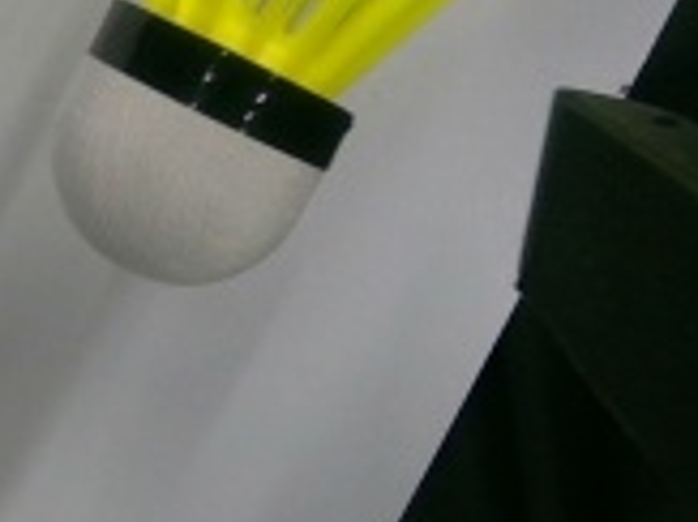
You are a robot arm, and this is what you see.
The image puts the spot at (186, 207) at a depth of eighty-five millimetres.
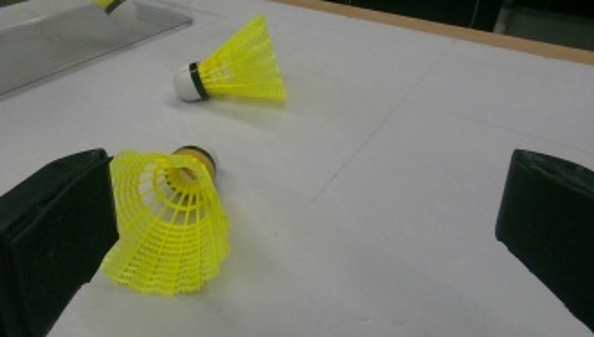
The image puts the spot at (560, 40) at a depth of one thousand two hundred seventy-nine millimetres.
